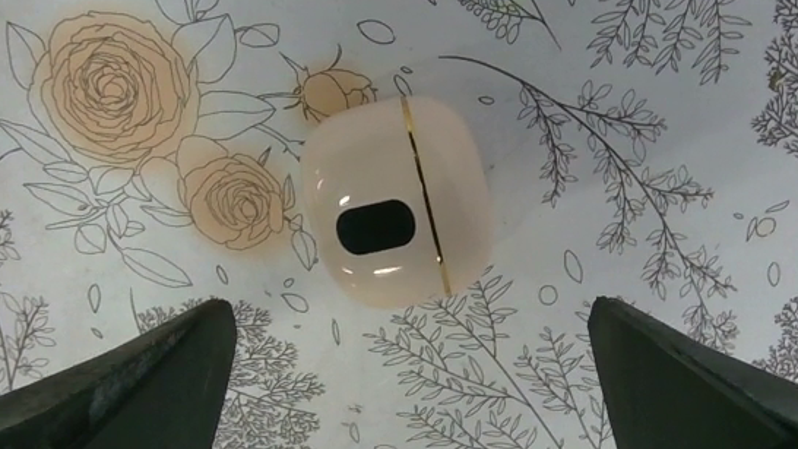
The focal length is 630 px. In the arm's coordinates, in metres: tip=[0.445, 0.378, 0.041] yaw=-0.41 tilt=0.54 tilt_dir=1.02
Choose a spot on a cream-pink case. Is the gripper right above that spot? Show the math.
Cream-pink case: pixel (393, 182)
Where the gripper would land: (408, 289)
Offset right in the picture ≈ -0.003 m
Offset up in the picture ≈ 0.029 m
Picture right, in the arm's axes = (cos(yaw), sin(yaw)) = (cos(-0.41), sin(-0.41)) = (0.917, -0.399)
Picture up, in the arm's axes = (-sin(yaw), cos(yaw)) = (0.399, 0.917)
Move = offset right × picture right + offset up × picture up = -0.003 × (0.917, -0.399) + 0.029 × (0.399, 0.917) = (0.009, 0.028) m
Goal = tip + move = (0.445, 0.378) + (0.009, 0.028) = (0.454, 0.406) m
Distance to move = √(0.009² + 0.028²) = 0.029 m
Lined up (within 0.02 m)? 0.029 ≥ 0.02, so no
